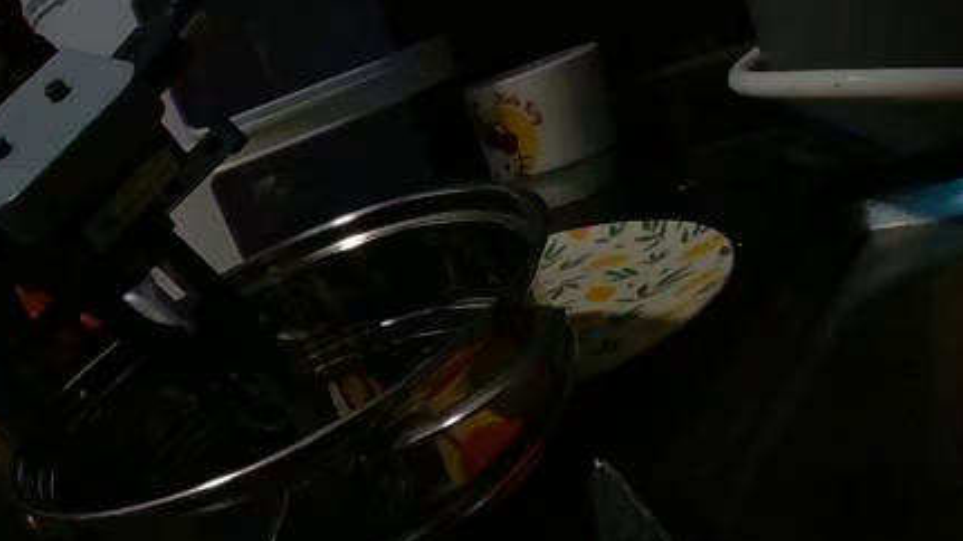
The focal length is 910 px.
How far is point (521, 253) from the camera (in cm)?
27.2
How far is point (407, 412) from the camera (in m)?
0.190
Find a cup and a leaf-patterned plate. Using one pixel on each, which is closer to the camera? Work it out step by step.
Cup: pixel (544, 117), depth ≈ 51.4 cm
Leaf-patterned plate: pixel (628, 278), depth ≈ 37.8 cm
Depths: 37.8 < 51.4
Answer: leaf-patterned plate
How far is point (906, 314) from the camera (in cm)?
35.5
